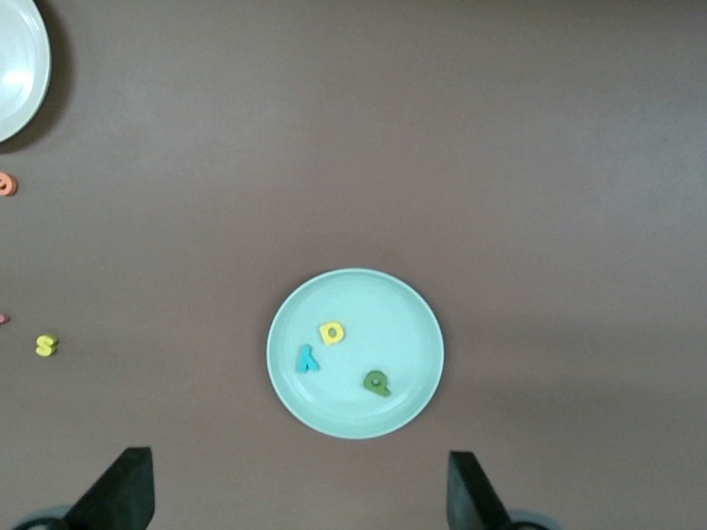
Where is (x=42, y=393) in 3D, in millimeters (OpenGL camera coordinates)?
(-386, -159, -600)

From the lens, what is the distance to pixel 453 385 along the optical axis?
58.9cm

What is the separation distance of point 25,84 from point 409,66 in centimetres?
42.0

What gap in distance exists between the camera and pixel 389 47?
0.541m

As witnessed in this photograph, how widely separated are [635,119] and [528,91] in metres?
0.118

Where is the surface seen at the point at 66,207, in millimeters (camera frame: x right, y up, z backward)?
(-332, 66, -569)

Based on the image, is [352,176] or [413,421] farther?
[413,421]

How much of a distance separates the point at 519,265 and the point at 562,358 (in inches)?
4.79

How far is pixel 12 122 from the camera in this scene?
54.1 cm

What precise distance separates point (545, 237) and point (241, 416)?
0.411 m

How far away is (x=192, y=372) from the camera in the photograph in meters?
0.594

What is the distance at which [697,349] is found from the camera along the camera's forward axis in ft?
1.897

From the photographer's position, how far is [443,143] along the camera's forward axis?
1.816 ft

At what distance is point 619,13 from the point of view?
21.03 inches

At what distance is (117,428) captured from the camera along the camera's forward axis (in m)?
0.605

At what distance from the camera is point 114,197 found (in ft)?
1.859

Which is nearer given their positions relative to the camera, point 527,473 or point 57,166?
point 57,166

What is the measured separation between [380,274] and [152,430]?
0.345 metres

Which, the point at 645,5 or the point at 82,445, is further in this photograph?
the point at 82,445

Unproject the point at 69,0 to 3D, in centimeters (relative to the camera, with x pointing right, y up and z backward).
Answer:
(-31.0, 28.8, -54.1)

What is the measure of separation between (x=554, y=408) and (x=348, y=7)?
50.7cm
